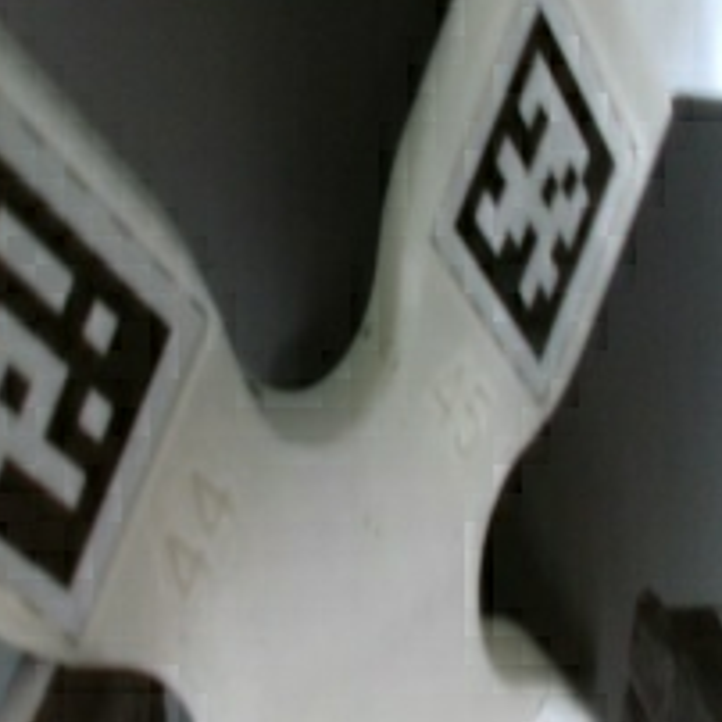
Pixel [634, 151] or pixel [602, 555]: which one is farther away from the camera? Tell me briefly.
Pixel [602, 555], it's more distant.
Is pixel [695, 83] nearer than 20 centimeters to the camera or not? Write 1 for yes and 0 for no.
1
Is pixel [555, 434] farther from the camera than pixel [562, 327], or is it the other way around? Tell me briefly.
Looks like pixel [555, 434].
